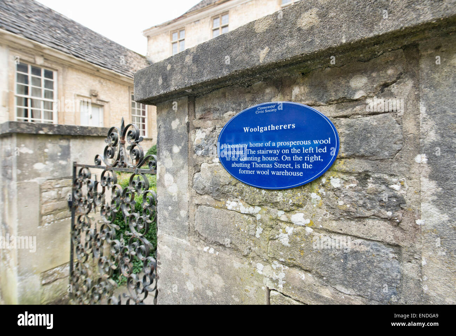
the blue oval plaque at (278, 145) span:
0.49 metres
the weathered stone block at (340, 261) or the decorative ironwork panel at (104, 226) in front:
the weathered stone block
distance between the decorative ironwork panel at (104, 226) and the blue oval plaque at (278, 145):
1.56 metres
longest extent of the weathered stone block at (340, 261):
0.50 metres
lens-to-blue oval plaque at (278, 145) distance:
1.05 metres
